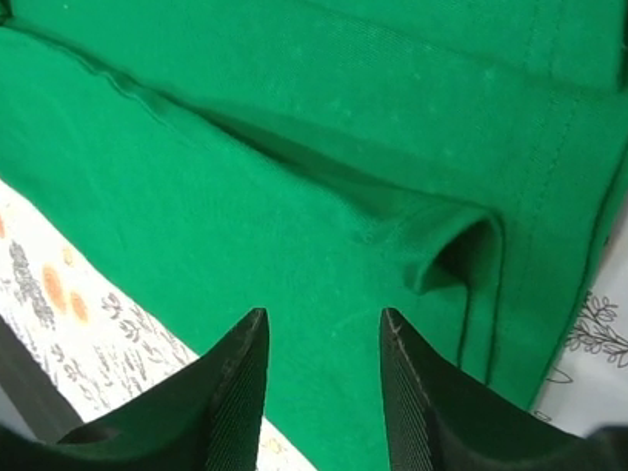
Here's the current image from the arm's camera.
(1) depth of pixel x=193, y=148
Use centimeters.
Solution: 24.1 cm
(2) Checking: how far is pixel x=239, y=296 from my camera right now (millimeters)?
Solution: 251 mm
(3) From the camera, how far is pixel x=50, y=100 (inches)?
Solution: 13.4 in
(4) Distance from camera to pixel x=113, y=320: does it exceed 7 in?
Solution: yes
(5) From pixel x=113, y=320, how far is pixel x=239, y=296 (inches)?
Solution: 6.1 in
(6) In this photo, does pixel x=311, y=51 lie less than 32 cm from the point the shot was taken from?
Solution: yes
